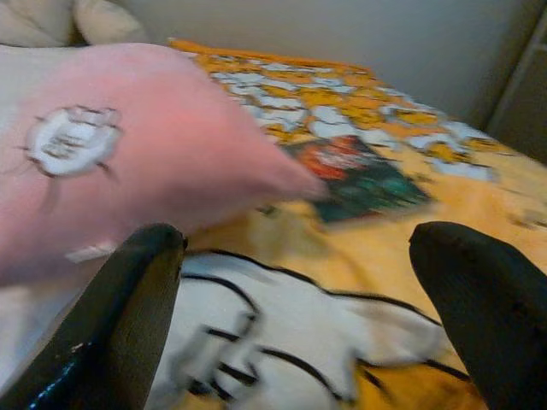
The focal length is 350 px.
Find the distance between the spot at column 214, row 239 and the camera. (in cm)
Its depth is about 34.6 cm.
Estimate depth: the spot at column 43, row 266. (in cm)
Its depth is about 23.8 cm.
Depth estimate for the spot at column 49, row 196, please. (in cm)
I'd say 24.3 cm.
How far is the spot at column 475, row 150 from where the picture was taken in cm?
Roughly 70.4 cm from the viewpoint.
